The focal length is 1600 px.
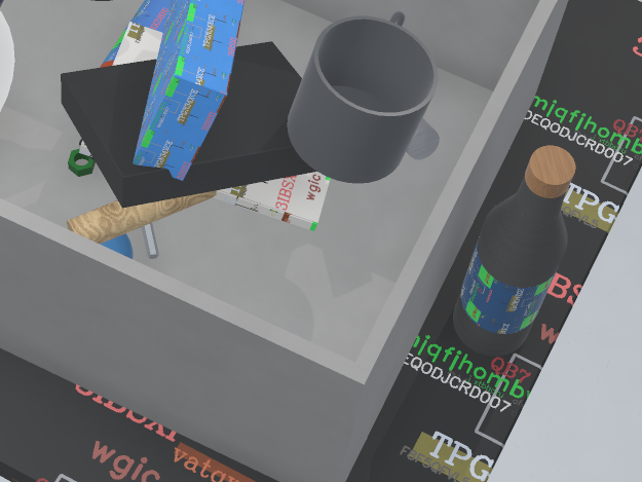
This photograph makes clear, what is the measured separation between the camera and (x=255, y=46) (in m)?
1.251

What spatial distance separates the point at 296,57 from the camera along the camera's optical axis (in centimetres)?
134.0

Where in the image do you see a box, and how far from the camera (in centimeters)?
(190, 73), 104.8 centimeters

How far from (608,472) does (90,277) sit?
1.336 m

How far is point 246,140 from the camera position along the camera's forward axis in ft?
3.756

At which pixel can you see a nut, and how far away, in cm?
[80, 169], 126.0 cm

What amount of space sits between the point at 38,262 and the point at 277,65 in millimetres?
290

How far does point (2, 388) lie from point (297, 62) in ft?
1.220

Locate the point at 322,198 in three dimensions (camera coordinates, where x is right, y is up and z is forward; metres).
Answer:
(0.001, 0.032, 1.205)

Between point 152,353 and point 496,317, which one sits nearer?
point 152,353

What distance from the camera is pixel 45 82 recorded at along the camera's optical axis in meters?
1.308

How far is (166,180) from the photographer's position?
1114 mm

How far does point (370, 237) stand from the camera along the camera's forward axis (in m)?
1.262

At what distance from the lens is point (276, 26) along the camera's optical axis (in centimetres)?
135.4

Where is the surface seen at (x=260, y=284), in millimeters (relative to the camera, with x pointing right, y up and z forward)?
(-47, -33, 1235)

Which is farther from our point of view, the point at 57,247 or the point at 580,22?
the point at 580,22

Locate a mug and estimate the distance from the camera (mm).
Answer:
(371, 81), 1174 mm

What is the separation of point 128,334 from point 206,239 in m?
0.201

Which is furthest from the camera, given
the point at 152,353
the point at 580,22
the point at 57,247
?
the point at 580,22

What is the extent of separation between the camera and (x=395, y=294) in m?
0.995
